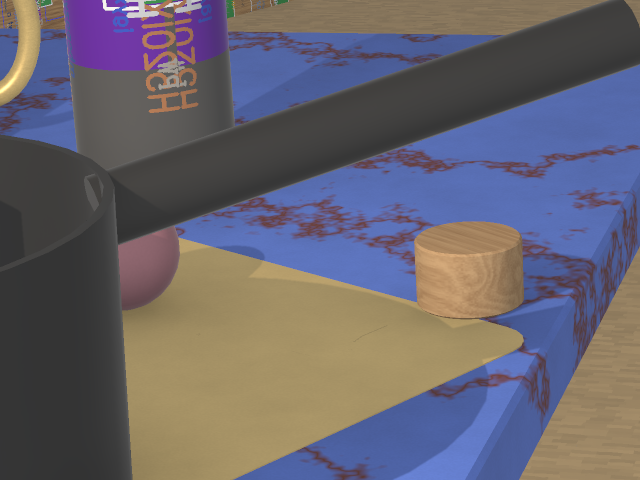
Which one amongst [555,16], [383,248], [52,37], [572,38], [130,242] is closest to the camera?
[572,38]

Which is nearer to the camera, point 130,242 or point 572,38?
point 572,38

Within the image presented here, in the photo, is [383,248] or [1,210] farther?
[383,248]

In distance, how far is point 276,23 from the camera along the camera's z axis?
500.5 centimetres

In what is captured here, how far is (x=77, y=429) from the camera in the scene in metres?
0.615

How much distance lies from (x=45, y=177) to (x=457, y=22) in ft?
13.983

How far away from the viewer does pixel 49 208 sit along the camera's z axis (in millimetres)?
694

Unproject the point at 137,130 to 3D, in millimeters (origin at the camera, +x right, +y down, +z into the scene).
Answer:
(-73, -44, 914)

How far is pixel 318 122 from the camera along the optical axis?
26.25 inches

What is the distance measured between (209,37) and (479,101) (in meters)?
0.257

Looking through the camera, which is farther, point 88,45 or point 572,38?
point 88,45

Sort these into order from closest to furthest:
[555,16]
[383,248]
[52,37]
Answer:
[383,248]
[52,37]
[555,16]

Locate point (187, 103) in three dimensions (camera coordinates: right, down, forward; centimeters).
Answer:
(-5.3, -5.5, 91.4)

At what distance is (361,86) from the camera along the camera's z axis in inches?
26.62

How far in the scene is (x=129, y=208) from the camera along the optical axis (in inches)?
25.72

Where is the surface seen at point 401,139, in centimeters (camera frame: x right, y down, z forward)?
(2.4, -3.0, 67.5)

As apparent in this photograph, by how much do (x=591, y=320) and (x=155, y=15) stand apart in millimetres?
210

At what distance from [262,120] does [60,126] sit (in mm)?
419

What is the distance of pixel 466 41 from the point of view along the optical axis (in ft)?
3.895

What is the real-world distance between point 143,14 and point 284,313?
15.4 centimetres

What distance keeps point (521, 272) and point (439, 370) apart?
2.67 inches

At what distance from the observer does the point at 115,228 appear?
25.25 inches

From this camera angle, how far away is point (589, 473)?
268.0 centimetres
